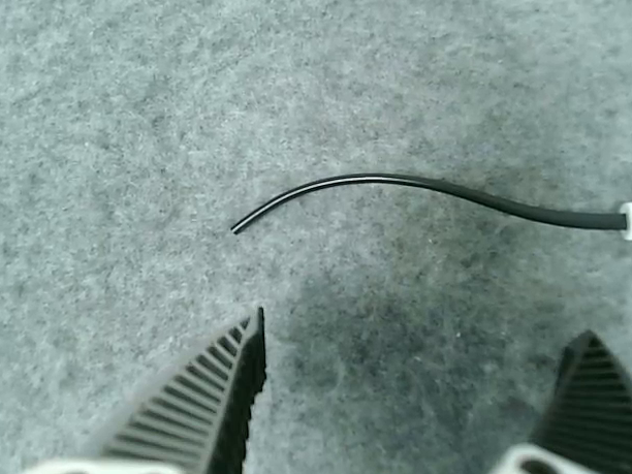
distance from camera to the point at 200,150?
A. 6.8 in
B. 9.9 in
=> A.
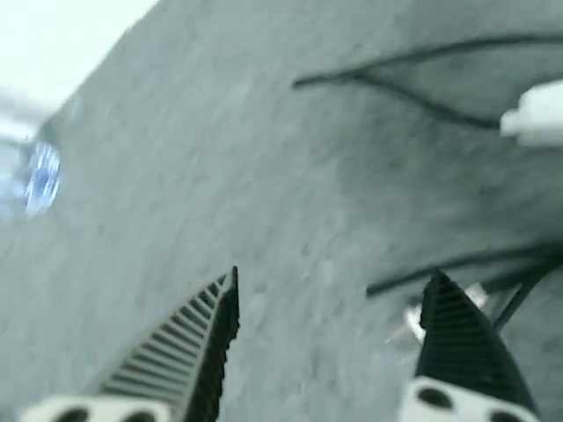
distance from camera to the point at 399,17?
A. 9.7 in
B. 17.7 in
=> A.
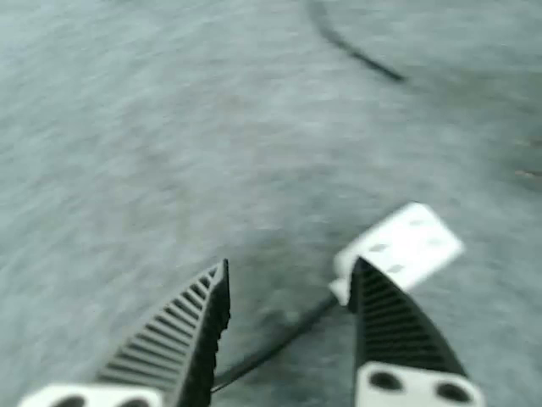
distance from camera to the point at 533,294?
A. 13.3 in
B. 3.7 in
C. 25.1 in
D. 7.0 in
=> D.
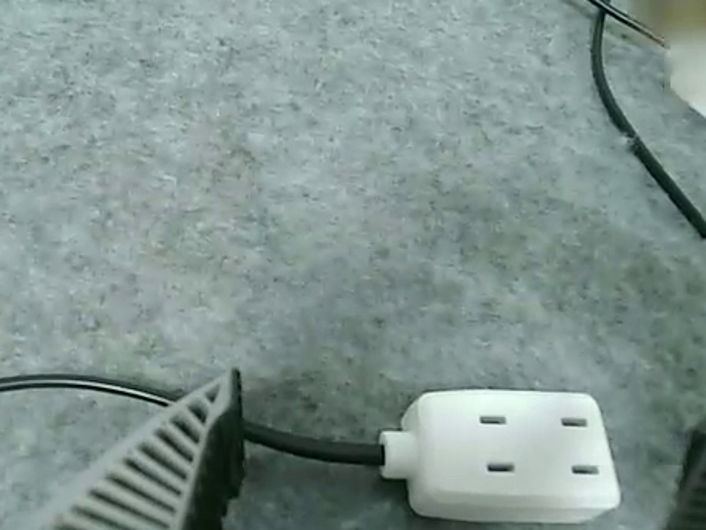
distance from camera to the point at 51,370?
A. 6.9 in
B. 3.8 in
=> A.
